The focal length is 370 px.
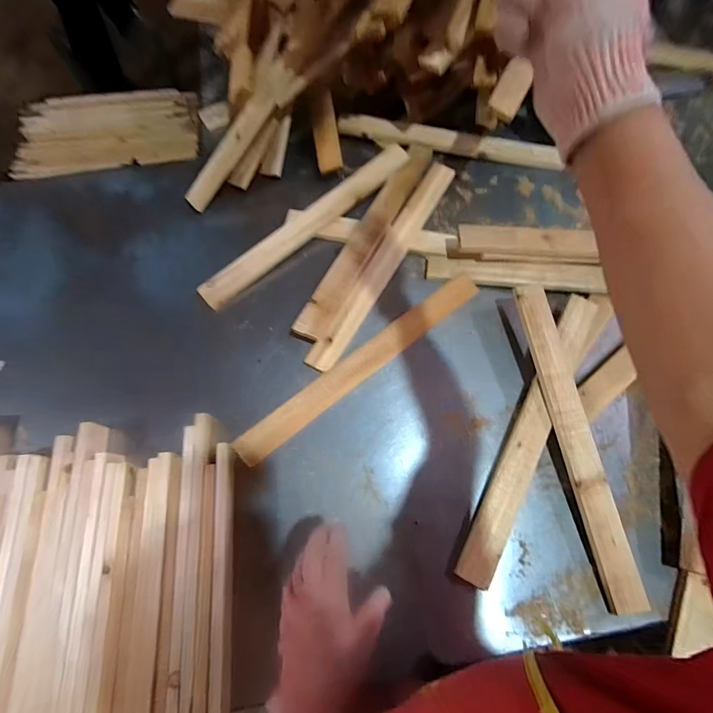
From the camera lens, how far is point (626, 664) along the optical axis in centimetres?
20.5

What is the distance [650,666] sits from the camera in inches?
7.66

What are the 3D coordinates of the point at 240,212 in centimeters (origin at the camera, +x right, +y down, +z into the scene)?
(-25.8, -31.9, 81.8)

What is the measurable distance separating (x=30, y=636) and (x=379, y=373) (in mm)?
596

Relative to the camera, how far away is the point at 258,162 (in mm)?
791

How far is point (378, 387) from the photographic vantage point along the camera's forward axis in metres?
0.624

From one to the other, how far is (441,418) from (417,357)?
112mm

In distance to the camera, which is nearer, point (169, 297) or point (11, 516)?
point (11, 516)

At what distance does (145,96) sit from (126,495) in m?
1.200

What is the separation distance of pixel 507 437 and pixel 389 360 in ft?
0.761

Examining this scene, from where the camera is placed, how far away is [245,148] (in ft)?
2.453

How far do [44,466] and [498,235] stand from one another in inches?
33.44

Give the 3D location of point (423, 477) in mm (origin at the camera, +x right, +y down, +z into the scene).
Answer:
(107, 194, 592)

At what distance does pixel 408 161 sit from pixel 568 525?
740 mm

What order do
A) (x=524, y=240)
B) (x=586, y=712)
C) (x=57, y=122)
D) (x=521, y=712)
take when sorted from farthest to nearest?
(x=57, y=122), (x=524, y=240), (x=521, y=712), (x=586, y=712)

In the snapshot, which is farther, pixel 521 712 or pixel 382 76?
pixel 382 76

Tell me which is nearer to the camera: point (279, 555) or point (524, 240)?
point (279, 555)

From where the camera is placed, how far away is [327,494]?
0.577 metres

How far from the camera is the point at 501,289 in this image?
2.284 feet

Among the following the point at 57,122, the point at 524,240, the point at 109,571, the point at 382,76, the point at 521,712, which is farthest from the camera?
the point at 57,122

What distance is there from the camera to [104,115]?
1112 millimetres

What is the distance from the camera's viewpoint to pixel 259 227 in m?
0.846

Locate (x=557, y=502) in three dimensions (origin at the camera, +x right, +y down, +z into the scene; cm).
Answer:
(31.8, 23.2, 58.4)
